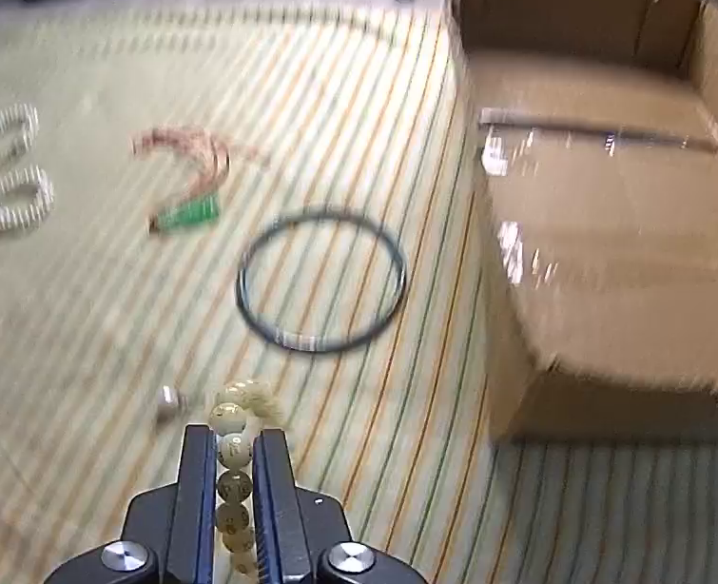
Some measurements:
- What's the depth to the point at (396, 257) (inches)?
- 9.8 in
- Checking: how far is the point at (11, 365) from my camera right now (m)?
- 0.220 m
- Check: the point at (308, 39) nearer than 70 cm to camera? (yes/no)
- Yes
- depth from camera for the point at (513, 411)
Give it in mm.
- 174 mm
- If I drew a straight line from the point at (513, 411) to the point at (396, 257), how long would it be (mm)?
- 96 mm
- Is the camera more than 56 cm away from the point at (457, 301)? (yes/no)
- No
